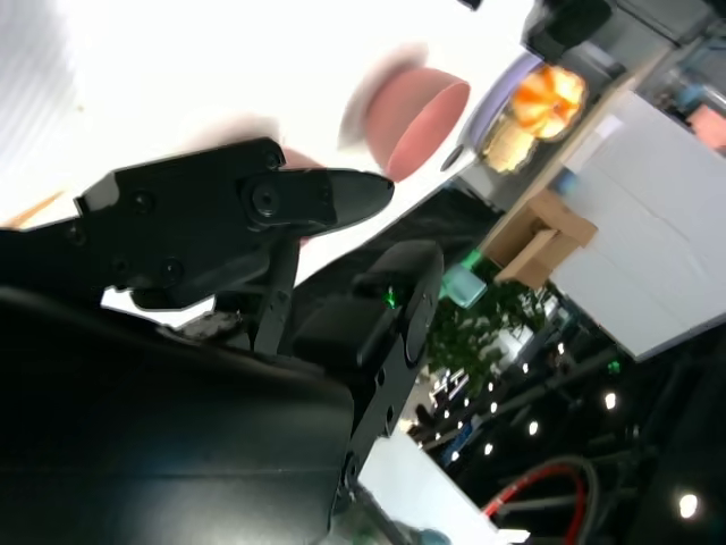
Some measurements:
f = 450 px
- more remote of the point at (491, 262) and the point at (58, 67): point at (491, 262)
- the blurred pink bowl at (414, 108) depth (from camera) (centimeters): 38.0
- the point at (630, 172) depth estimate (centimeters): 184.8
